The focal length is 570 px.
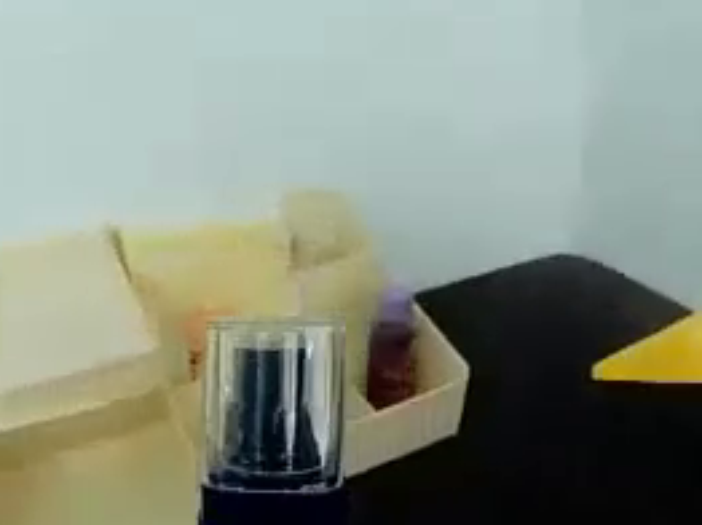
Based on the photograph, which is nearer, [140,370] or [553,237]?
[140,370]

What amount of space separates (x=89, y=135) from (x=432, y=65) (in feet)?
1.093

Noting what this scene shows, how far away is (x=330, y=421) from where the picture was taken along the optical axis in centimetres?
9.8

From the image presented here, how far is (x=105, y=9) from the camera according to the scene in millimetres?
382

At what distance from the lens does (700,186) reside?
56.3 centimetres

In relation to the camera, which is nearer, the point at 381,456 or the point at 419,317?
the point at 381,456

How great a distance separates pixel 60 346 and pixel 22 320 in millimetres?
57

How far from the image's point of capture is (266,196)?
1.672 feet

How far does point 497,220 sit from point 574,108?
0.609 ft

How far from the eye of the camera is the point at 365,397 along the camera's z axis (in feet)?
1.408

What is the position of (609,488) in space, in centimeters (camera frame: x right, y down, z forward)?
(19.8, 15.8, 36.6)

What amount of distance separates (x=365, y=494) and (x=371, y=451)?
3.0cm

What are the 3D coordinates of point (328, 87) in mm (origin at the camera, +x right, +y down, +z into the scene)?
(-17, -160, 502)

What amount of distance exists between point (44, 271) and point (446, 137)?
0.413 metres

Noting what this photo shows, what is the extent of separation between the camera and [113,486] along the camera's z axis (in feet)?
0.943

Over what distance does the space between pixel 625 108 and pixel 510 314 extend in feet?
0.985

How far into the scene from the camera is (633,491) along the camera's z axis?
361 millimetres

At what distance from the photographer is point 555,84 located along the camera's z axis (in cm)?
64.1

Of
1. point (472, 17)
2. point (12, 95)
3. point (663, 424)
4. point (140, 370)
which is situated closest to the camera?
point (140, 370)

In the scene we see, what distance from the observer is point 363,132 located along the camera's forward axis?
1.760 ft

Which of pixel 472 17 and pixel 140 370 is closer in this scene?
pixel 140 370

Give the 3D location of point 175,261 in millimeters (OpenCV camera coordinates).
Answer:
(-125, -2, 393)

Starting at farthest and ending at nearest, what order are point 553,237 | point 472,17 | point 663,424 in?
point 553,237
point 472,17
point 663,424
